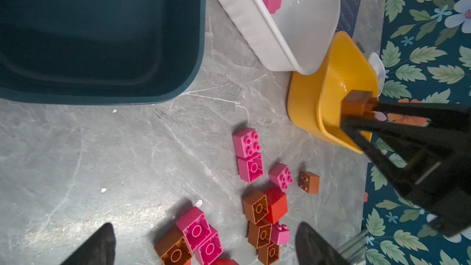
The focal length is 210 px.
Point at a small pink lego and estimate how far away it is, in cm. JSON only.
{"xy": [279, 174], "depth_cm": 33.9}
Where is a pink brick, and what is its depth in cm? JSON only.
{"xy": [250, 168], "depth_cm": 29.4}
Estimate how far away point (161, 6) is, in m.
0.214
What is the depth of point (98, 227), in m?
0.201
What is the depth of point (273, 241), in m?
0.333
